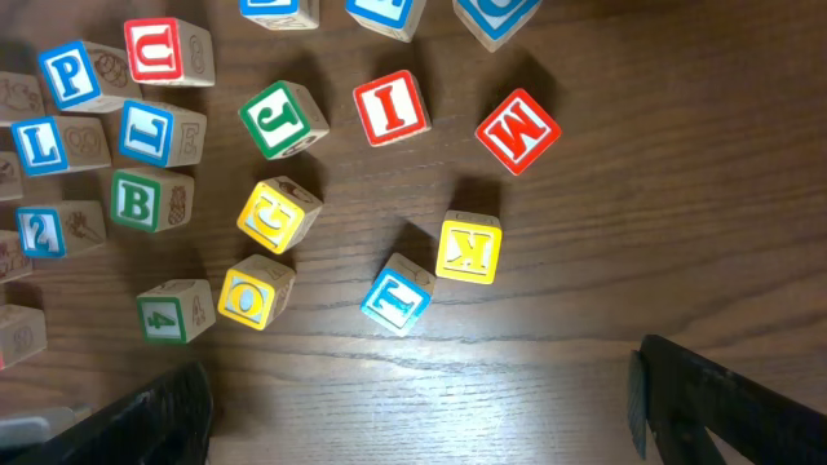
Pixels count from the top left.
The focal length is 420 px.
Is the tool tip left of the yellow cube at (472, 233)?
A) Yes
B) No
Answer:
A)
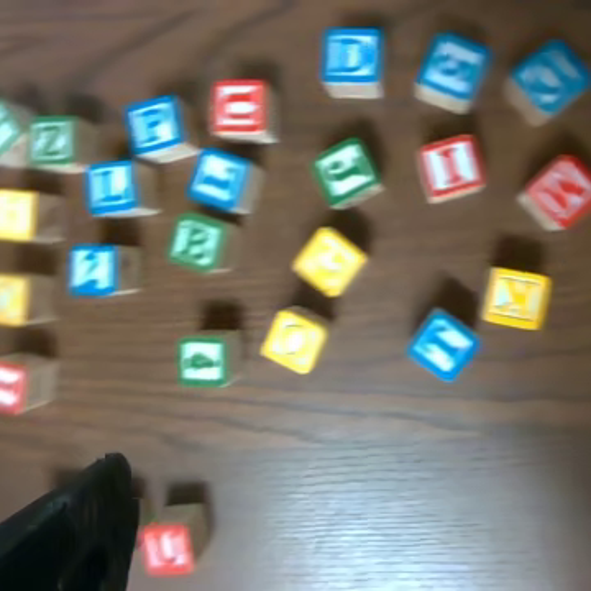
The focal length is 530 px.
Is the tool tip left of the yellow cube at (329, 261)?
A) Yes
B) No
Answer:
B)
